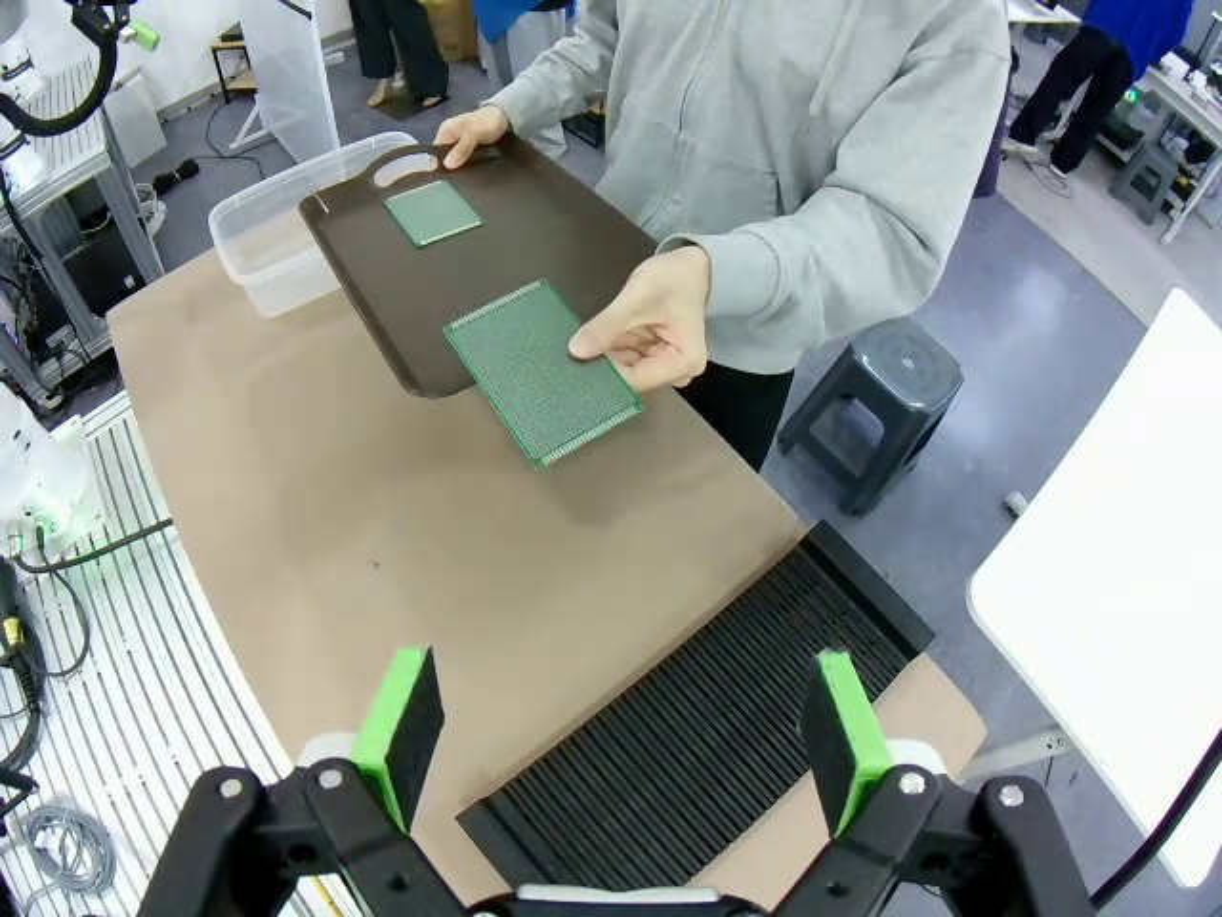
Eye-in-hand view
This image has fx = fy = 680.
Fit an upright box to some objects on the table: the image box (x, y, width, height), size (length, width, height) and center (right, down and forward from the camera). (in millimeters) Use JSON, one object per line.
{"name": "black ridged rack", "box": [460, 523, 474, 367], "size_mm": [471, 183, 47], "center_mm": [102, 261, 608]}

